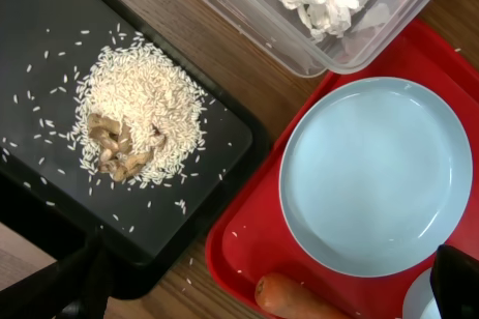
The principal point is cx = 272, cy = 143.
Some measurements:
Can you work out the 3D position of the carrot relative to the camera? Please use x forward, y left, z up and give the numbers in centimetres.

(29.4, -1.3, -13.7)

